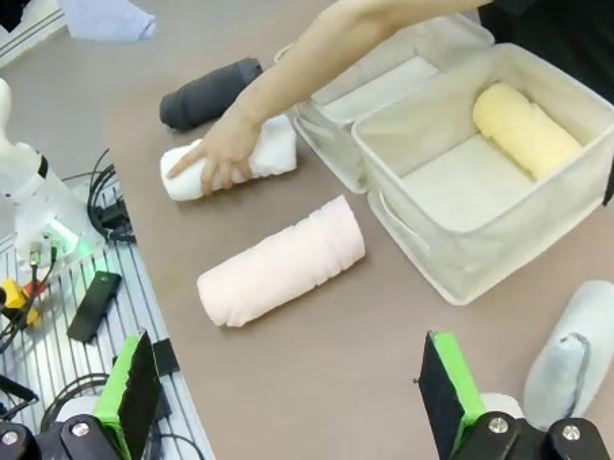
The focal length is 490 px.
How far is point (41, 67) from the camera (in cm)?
350.0
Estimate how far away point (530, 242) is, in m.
0.53
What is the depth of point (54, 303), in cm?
94.8
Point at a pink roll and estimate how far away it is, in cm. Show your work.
Position in the image: (297, 259)
Endpoints: (206, 311), (357, 225)
Apparent size = √((357 - 206)² + (311 - 225)²) = 174 px
Physical size ≈ 21.0 cm
Distance from the camera = focal length · physical size / apparent size = 490 · 21.0 / 174 = 59.1 cm
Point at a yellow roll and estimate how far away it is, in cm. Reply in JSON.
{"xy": [508, 118], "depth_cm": 61.7}
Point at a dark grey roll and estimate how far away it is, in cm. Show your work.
Position in the image: (203, 98)
Endpoints: (162, 119), (260, 73)
Apparent size = √((260 - 162)² + (119 - 73)²) = 108 px
Physical size ≈ 20.0 cm
Distance from the camera = focal length · physical size / apparent size = 490 · 20.0 / 108 = 90.7 cm
